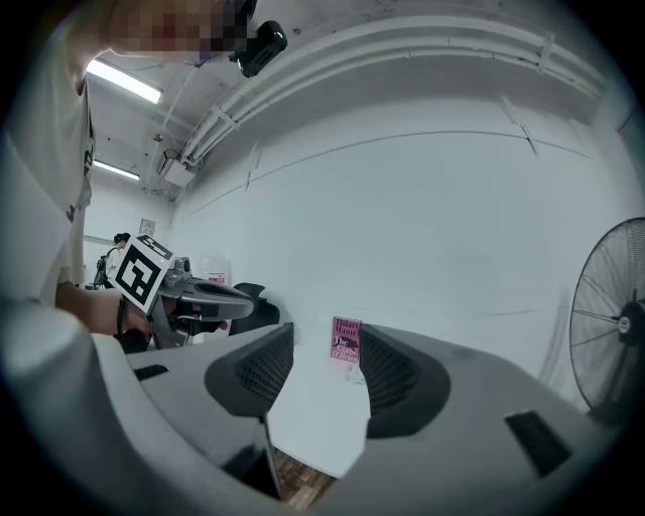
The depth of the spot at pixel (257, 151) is 1481 mm.
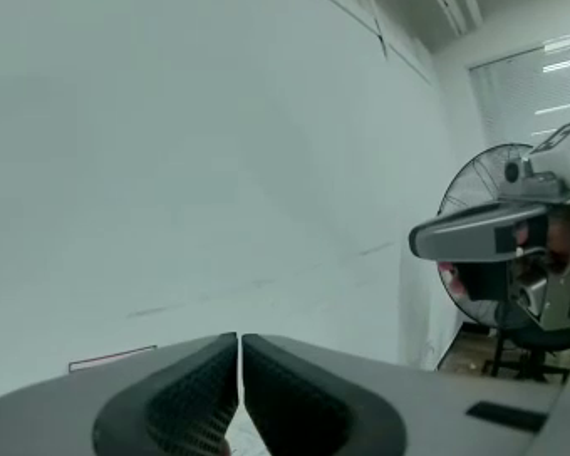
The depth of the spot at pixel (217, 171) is 508 mm.
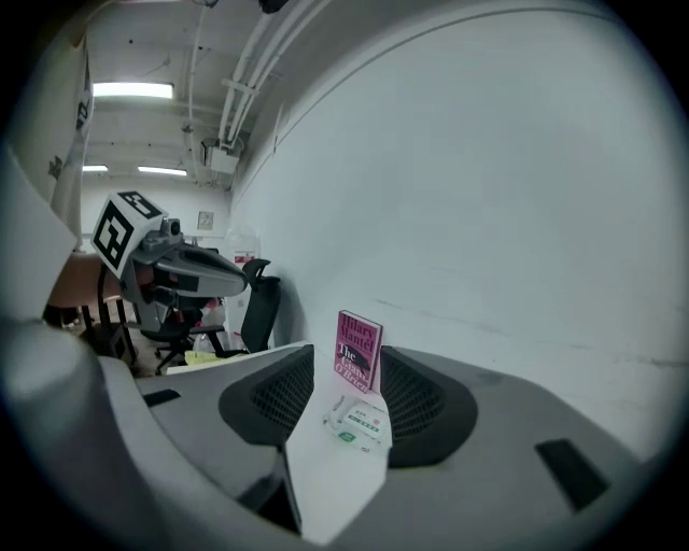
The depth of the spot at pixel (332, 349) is 618 mm.
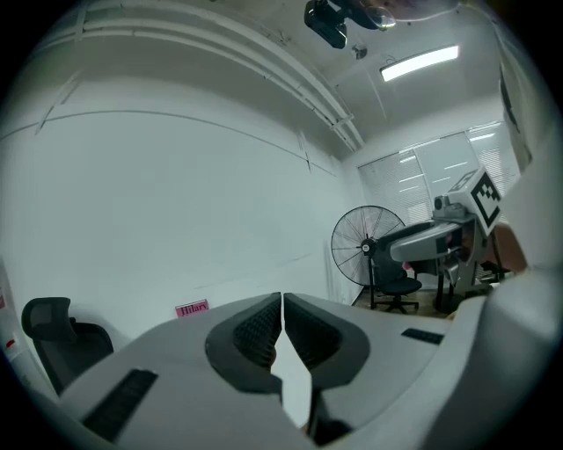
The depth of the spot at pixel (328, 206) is 1636 mm.
